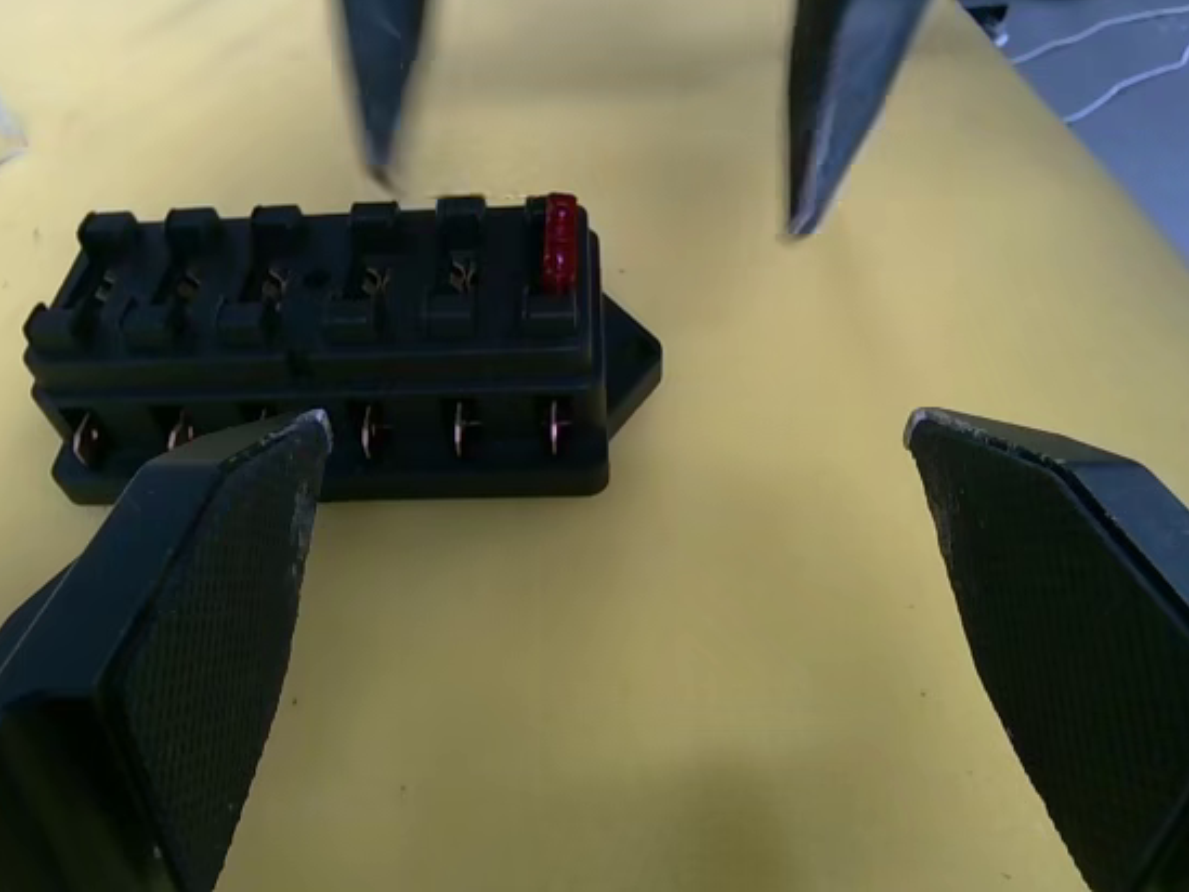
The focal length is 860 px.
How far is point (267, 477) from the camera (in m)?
0.083
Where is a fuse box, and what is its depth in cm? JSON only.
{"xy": [334, 349], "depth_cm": 12.8}
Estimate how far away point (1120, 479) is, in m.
0.072
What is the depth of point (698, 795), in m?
0.104
